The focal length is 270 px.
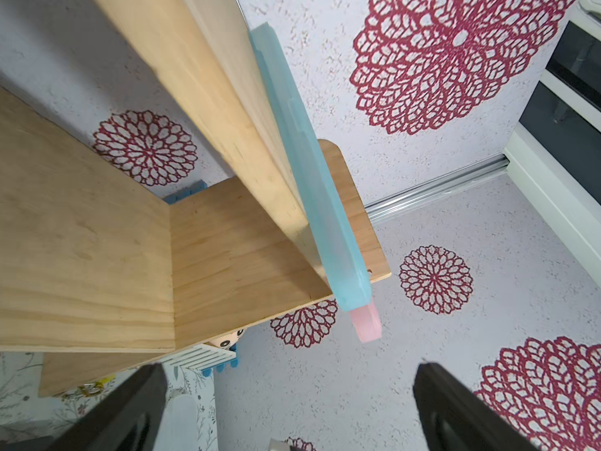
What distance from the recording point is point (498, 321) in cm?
64.1

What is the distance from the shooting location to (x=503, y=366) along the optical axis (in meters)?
0.608

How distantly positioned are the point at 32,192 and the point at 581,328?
0.930 m

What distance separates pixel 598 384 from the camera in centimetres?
54.9

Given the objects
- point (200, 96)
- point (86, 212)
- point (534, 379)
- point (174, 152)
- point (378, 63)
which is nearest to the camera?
point (200, 96)

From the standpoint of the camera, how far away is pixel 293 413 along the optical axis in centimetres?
70.2

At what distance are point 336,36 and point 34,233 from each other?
0.423m

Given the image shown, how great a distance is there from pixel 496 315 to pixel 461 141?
393 mm

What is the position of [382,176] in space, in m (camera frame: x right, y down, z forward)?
(0.209, -0.119, 0.705)

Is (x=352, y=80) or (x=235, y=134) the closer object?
(x=235, y=134)

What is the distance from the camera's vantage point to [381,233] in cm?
80.1

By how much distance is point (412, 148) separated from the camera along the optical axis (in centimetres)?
64.1

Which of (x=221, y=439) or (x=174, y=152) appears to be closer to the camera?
(x=174, y=152)

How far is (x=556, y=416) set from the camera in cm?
55.2

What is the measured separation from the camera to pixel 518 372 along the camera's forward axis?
0.595 m

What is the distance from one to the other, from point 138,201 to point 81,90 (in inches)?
7.45

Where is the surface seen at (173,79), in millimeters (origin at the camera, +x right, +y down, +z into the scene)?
(-35, -37, 74)

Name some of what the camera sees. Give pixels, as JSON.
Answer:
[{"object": "blue case", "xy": [306, 171]}]
